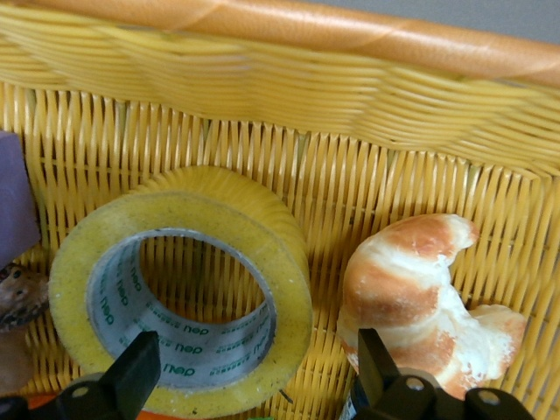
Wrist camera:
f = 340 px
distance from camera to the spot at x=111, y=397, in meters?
0.110 meters

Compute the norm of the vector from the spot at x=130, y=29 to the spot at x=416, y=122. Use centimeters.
10.0 centimeters

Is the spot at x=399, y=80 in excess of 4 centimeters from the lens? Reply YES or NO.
YES

